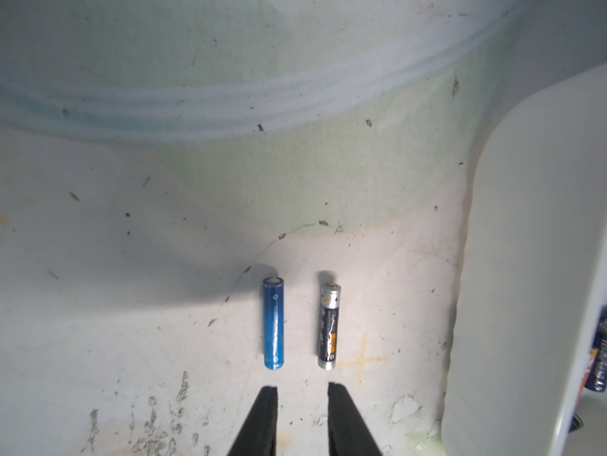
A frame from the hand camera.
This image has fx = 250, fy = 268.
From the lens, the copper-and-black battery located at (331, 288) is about 4.9 inches away.
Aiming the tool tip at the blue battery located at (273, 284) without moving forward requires 0.6 inches to the left and 0.7 inches up.
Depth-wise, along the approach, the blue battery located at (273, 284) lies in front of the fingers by 1.4 inches.
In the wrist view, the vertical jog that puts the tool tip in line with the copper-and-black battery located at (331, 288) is 0.4 inches up.
